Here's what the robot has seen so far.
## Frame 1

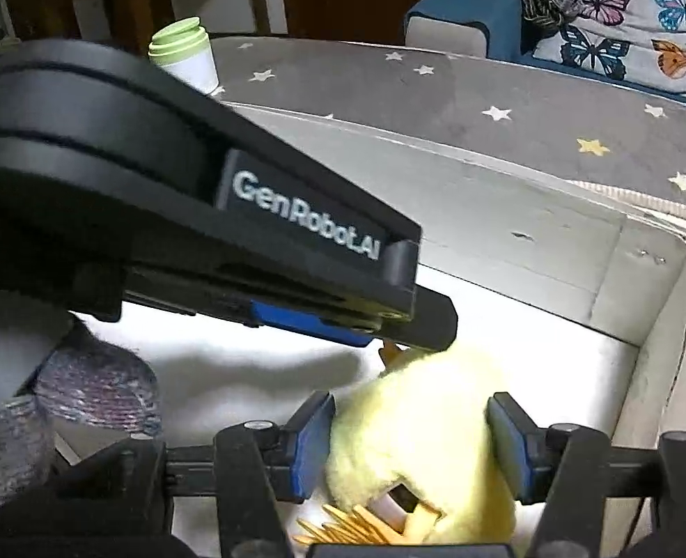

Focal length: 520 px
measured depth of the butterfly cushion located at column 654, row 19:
42.8 in
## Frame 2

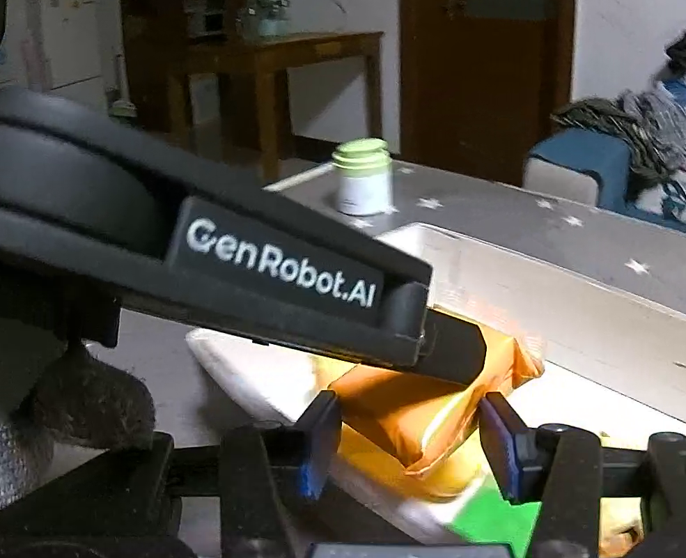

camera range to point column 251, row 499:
2.8 in
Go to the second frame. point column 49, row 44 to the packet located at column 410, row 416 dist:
169.0 in
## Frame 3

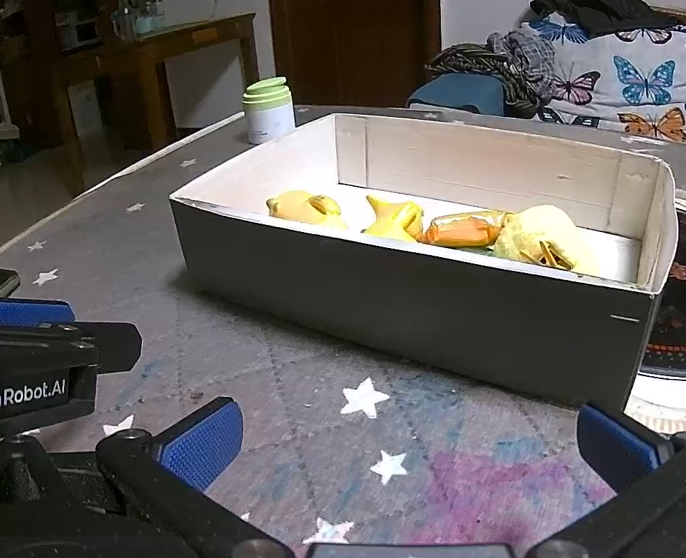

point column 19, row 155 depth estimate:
140.3 in
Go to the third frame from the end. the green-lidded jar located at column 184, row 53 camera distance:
17.6 in
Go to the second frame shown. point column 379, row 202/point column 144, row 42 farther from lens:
point column 144, row 42
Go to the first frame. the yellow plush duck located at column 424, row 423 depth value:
5.1 in
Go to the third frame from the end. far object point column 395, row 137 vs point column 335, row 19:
point column 335, row 19
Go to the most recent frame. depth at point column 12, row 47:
133.3 in
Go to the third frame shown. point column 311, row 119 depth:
28.2 in
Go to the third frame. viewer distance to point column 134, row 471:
3.1 in
